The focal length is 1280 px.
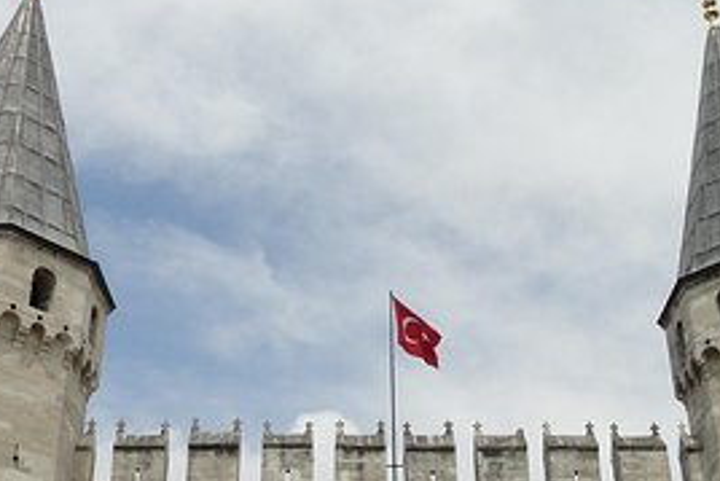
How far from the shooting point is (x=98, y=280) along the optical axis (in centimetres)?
2149

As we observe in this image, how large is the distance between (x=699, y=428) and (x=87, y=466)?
988 cm

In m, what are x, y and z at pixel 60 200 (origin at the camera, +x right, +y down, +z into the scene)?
(-5.03, -0.66, 21.91)

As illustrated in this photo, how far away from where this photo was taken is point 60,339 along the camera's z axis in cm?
1996

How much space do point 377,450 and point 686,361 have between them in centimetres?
537

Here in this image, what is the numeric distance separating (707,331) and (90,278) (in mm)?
10142

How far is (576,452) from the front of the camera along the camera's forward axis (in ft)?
67.0

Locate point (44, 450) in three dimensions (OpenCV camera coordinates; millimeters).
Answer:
(-4653, 3108, 19018)

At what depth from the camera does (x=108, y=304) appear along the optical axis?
2194cm

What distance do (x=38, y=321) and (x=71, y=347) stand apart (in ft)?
2.24

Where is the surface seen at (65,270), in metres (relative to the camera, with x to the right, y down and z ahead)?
(-4.68, 0.49, 20.69)

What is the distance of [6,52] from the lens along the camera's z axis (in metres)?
24.1

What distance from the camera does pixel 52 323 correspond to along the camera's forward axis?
65.4ft

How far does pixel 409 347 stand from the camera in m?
22.2

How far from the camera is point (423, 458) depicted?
66.3 ft

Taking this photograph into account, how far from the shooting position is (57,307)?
20287 millimetres
